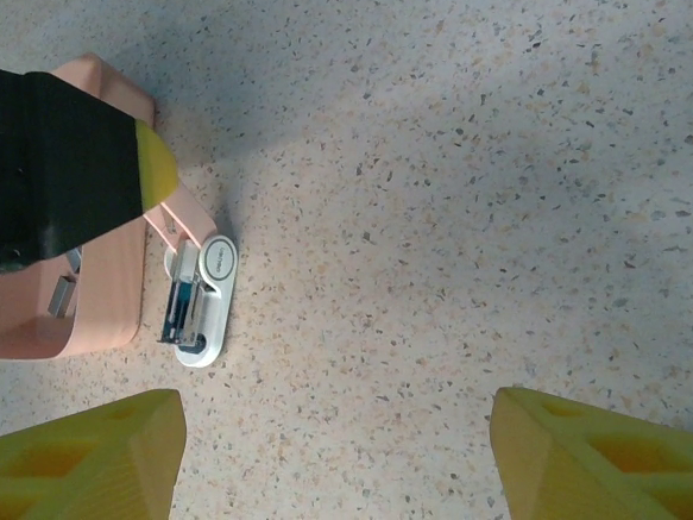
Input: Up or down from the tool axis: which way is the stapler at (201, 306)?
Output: Go down.
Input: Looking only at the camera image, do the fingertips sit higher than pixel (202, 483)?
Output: Yes.
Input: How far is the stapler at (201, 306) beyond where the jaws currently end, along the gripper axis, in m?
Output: About 0.124m.
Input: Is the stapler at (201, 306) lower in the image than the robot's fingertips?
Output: No.
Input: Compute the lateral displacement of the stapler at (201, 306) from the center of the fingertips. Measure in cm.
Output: Maybe 6.6cm to the left.
